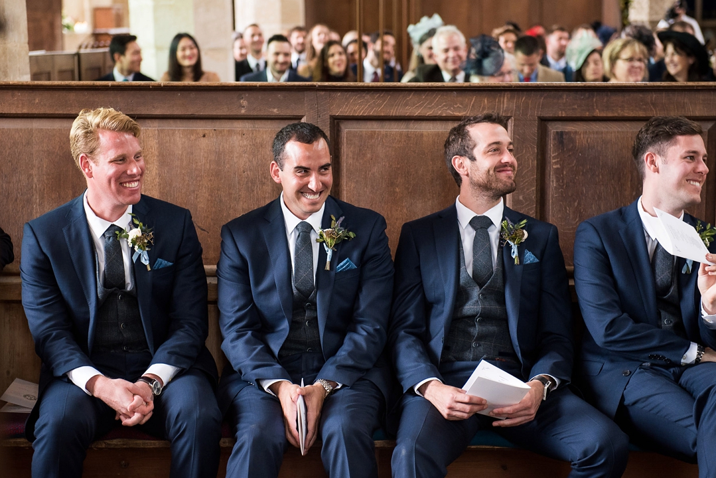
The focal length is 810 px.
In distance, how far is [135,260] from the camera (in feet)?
10.2

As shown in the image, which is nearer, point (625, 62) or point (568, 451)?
point (568, 451)

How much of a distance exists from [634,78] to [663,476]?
3.05 meters

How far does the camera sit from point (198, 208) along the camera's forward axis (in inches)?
140

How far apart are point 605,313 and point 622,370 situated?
0.23 meters

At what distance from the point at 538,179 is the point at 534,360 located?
0.81 metres

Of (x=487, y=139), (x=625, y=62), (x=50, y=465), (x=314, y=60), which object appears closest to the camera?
(x=50, y=465)

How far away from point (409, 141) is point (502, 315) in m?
0.88

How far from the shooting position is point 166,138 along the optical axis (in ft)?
11.6

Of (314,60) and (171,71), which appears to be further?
(314,60)

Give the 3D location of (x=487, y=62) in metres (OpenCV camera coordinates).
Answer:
(0.88, -1.20, 5.48)

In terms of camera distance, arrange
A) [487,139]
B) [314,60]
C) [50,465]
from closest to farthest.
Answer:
[50,465] → [487,139] → [314,60]

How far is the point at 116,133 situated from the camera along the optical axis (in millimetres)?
3101

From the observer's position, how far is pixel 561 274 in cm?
320

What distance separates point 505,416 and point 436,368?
34 cm

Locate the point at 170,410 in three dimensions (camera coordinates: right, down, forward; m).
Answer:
(-0.66, 0.61, 2.87)

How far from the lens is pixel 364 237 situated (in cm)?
320

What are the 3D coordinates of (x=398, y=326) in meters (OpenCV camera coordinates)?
(0.16, 0.34, 3.20)

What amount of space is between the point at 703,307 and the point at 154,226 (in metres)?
2.09

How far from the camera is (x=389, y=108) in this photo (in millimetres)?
3490

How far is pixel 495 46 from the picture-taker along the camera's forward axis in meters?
5.50

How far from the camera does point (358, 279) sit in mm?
3199
